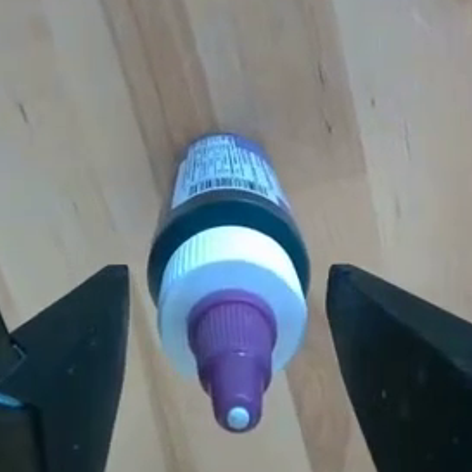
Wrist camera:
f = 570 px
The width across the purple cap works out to 1.1 cm.
